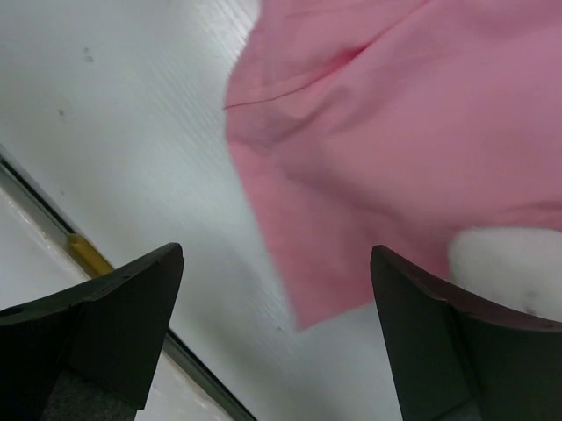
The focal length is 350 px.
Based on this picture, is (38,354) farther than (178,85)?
No

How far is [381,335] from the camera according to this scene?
0.24 m

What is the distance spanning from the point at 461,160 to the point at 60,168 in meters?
0.24

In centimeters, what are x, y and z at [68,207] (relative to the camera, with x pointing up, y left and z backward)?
(0.0, 14.3, -22.1)

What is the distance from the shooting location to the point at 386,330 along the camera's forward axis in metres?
0.13

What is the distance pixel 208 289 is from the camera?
232mm

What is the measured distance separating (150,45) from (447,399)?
222mm

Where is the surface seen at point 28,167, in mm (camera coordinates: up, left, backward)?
(26, 166, -217)

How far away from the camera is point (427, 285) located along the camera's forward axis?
97mm

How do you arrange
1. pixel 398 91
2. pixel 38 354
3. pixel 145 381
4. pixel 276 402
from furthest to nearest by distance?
pixel 276 402 > pixel 398 91 > pixel 145 381 > pixel 38 354

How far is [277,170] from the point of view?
210mm

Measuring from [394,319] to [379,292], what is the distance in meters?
0.02

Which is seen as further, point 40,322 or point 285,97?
point 285,97

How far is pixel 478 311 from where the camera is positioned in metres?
0.08

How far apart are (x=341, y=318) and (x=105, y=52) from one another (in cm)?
22.5

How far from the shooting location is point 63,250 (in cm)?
22.5

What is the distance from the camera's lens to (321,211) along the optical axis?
0.692ft

